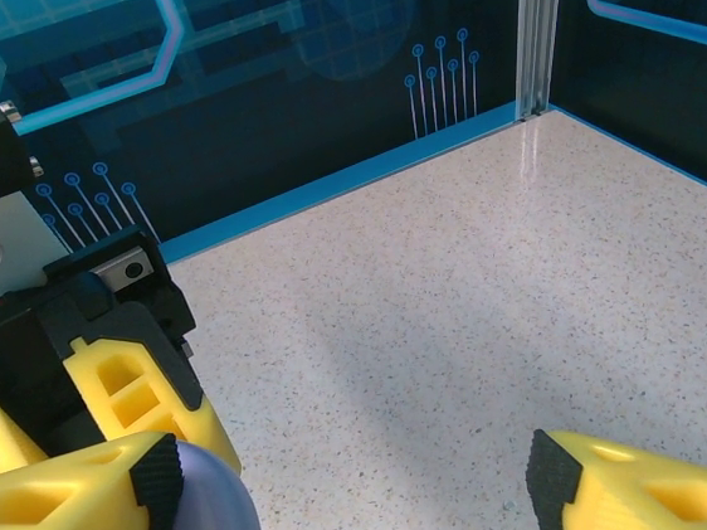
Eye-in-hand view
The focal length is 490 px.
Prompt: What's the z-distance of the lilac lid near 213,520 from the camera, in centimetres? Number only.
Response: 9.1

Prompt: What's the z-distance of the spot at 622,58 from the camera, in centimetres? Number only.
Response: 66.4

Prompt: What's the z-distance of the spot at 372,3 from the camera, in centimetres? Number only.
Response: 65.4

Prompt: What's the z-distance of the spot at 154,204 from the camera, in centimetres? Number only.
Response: 68.9

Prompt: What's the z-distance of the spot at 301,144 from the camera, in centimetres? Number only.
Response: 72.9

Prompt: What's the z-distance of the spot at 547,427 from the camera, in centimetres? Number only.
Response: 40.7

